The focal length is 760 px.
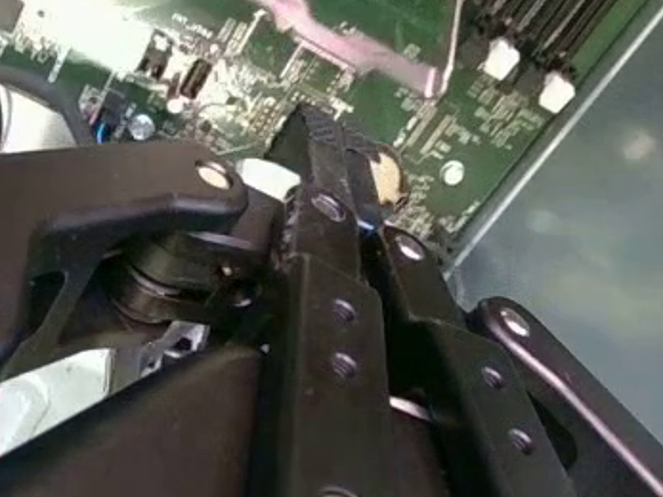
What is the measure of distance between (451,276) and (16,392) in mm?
143

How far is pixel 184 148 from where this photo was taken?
11.3 centimetres

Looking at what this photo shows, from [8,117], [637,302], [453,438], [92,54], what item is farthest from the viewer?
[8,117]

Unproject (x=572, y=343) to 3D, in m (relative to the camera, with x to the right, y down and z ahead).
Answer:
(0.060, 0.023, 0.198)

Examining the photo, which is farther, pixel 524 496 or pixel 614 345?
pixel 614 345

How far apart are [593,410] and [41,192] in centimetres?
8.0

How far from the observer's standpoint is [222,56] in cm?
22.2

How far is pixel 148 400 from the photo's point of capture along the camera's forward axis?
0.240 ft

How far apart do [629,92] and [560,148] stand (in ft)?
0.09

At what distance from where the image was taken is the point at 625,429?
0.11 m

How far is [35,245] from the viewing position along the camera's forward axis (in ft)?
0.26

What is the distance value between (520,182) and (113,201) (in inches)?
7.00

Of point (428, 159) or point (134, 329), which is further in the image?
point (428, 159)

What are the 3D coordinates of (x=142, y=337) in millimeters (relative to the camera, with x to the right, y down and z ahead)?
(-27, 13, 107)

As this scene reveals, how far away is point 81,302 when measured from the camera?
0.342 feet

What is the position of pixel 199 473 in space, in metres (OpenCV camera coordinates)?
(-0.012, 0.020, 0.069)

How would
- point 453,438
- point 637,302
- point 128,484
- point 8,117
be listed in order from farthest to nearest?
point 8,117
point 637,302
point 453,438
point 128,484

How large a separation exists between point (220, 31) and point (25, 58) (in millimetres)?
59

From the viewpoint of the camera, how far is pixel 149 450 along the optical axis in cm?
6.8

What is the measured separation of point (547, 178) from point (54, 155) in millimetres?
175

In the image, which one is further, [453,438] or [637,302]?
[637,302]

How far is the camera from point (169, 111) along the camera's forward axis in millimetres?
229

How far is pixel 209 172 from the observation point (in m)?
0.11
